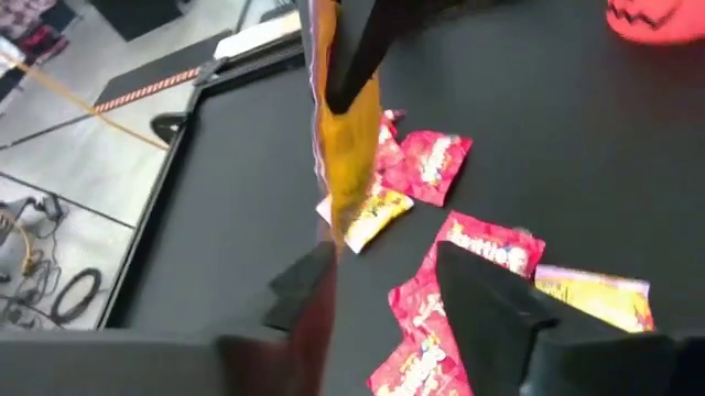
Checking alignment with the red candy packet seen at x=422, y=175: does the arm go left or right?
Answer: right
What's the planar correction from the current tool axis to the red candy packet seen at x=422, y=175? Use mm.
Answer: right by 56 millimetres, then down by 43 millimetres
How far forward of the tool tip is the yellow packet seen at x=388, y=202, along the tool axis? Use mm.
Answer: 239 millimetres
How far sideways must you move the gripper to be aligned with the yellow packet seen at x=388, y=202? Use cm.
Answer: right by 2.2 centimetres
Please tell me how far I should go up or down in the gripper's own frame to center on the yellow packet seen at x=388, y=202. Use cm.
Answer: down by 6.8 centimetres
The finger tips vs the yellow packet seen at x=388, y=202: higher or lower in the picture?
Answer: lower
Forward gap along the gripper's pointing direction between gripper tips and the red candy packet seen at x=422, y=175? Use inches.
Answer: 9.9 inches
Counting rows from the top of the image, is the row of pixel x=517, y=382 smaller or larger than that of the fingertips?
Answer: larger
